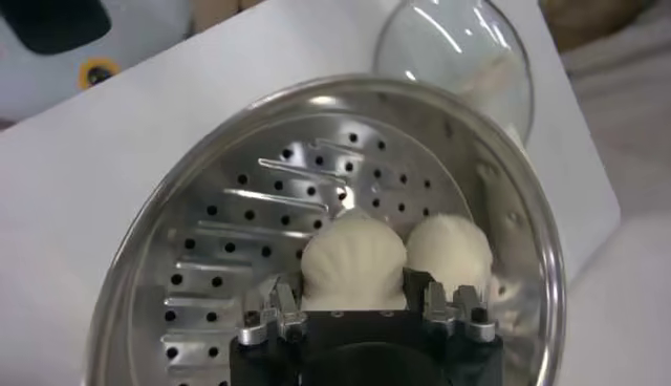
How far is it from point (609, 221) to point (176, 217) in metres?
0.734

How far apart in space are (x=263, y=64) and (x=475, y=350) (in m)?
0.355

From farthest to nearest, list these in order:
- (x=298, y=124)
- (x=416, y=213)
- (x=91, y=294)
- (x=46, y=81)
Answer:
1. (x=46, y=81)
2. (x=91, y=294)
3. (x=416, y=213)
4. (x=298, y=124)

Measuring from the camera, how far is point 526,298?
0.274 m

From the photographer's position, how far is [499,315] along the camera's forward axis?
292mm

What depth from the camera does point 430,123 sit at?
261 mm

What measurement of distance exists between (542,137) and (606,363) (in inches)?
13.36

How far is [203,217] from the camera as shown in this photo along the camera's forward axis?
0.731 feet

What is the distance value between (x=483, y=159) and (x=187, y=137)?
0.935 ft

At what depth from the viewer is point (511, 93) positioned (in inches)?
21.14

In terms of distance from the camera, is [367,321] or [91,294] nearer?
[367,321]

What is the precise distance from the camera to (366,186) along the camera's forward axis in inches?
10.61

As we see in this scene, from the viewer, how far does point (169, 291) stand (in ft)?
0.704

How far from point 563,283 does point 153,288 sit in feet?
0.931

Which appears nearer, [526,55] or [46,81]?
[526,55]

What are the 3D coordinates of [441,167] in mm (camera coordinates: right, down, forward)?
(89, -27, 295)

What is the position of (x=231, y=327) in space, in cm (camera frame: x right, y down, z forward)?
(-7.2, 8.6, 23.1)

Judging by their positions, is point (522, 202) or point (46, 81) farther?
point (46, 81)

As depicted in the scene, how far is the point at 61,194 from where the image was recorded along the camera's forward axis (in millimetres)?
314

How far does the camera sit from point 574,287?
1.910ft

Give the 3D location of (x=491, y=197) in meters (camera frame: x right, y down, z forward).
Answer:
(0.124, -0.001, 0.279)

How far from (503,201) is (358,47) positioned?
274mm

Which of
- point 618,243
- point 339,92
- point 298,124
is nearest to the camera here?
point 339,92
